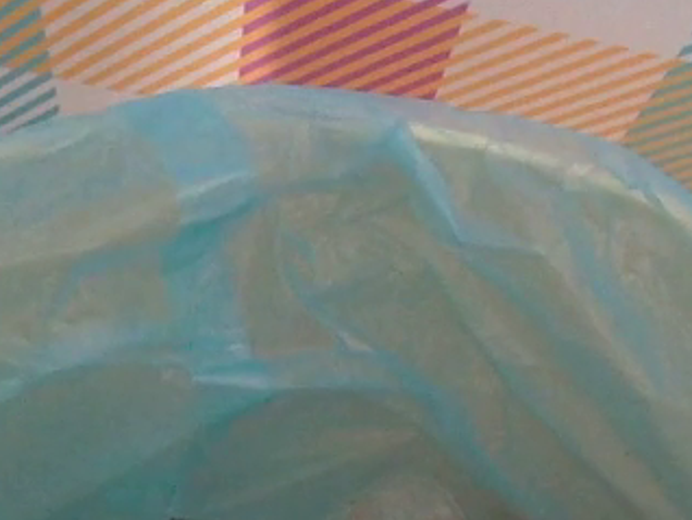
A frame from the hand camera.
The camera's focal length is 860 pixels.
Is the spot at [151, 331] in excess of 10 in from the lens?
nope
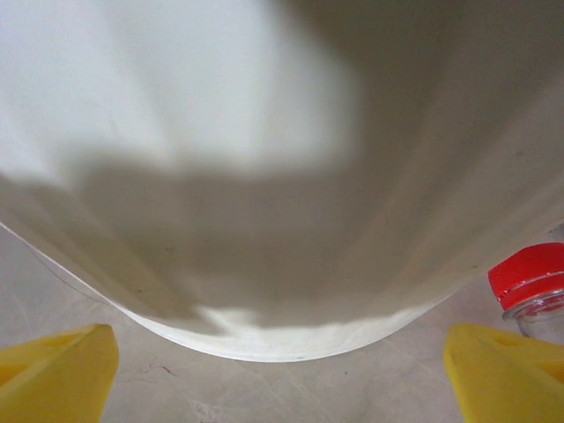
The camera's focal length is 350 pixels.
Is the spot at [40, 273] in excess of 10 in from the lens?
nope
